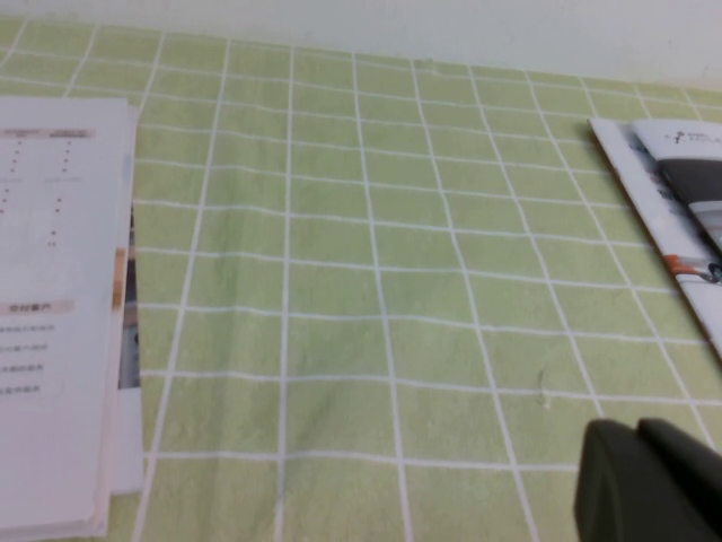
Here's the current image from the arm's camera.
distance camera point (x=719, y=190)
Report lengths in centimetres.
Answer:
45.8 cm.
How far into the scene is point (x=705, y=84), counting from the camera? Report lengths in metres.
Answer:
0.622 m.
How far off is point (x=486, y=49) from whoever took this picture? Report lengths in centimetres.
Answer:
57.4 cm.
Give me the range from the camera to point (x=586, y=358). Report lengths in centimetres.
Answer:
34.0 cm.
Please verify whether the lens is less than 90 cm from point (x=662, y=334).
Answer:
Yes.
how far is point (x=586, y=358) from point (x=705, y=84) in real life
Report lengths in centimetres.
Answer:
40.8 cm.
